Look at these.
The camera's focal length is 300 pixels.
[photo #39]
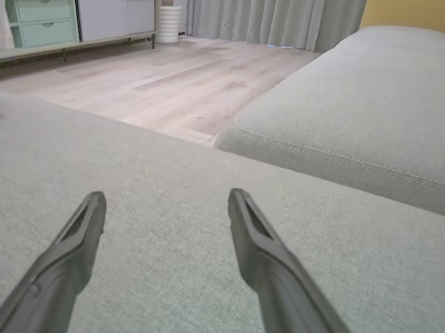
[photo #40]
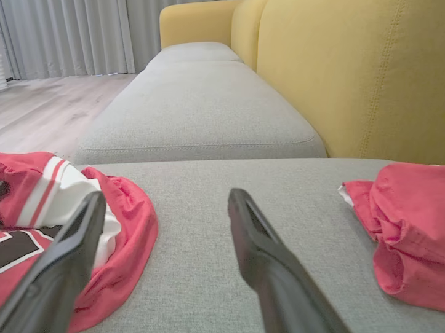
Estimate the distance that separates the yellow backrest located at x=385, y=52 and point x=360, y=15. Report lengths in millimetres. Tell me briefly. They're about 98 mm apart.
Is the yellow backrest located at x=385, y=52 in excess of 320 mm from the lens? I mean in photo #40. yes
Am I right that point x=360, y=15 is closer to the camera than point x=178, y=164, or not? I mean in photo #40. no
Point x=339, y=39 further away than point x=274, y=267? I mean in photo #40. yes
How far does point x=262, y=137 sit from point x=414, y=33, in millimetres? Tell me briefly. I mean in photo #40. Straight line: 289 mm.
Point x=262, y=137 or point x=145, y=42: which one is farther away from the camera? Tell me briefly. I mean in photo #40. I'd go with point x=145, y=42.
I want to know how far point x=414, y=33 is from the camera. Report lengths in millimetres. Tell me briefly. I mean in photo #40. Point x=414, y=33 sits about 534 mm away.
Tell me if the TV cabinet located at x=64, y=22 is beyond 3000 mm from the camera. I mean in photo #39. no
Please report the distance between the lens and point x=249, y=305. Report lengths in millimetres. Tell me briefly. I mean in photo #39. 165 mm or so.
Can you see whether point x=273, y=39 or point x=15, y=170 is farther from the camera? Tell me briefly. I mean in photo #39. Point x=273, y=39 is further.
